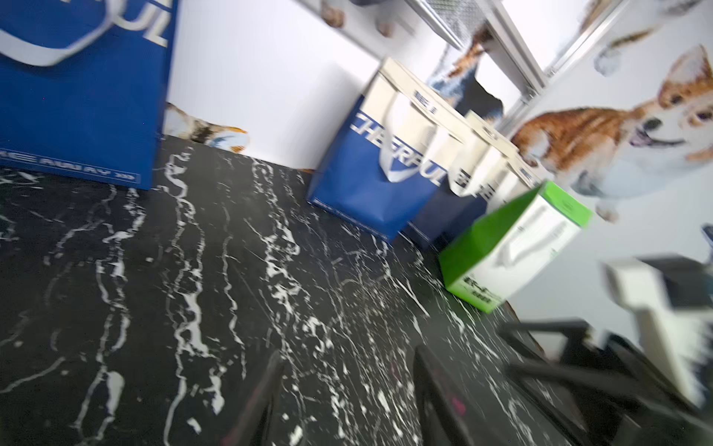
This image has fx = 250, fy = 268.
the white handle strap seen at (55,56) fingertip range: 31.0 centimeters
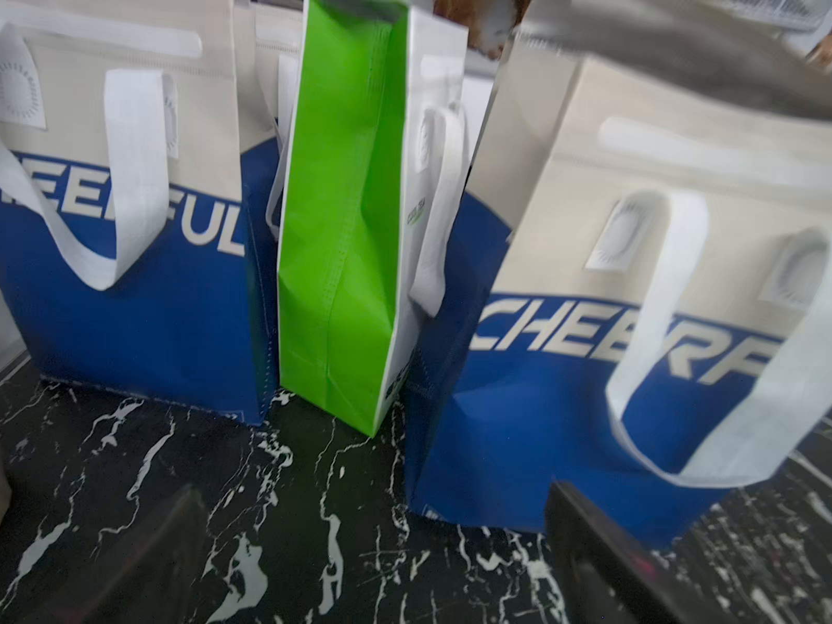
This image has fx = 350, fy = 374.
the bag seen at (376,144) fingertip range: 16.4 centimeters
